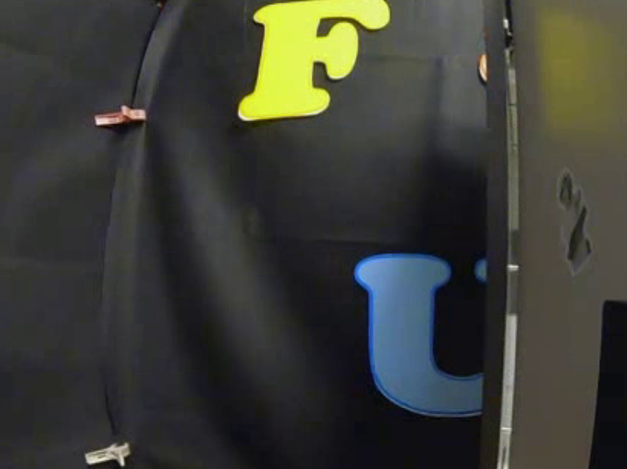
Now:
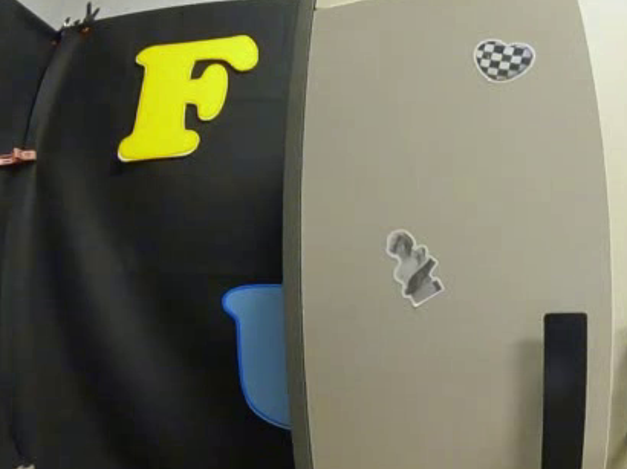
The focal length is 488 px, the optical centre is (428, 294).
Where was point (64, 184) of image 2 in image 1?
[177, 144]
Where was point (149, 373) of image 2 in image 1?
[267, 348]
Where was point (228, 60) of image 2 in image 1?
[357, 18]
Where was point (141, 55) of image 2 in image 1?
[259, 13]
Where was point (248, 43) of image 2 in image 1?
[378, 1]
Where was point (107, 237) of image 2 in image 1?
[226, 201]
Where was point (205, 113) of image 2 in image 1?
[335, 71]
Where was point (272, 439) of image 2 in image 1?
[399, 421]
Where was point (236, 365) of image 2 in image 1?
[366, 341]
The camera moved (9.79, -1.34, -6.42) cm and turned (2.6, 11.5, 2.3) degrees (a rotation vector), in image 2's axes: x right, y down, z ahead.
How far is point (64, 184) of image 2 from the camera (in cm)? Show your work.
Match in image 1: (177, 144)
Lens distortion: too large to triangulate
Depth by eye ~ 78.3 cm
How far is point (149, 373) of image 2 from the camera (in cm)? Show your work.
Match in image 1: (267, 348)
Lens distortion: too large to triangulate
Depth by eye ~ 84.4 cm
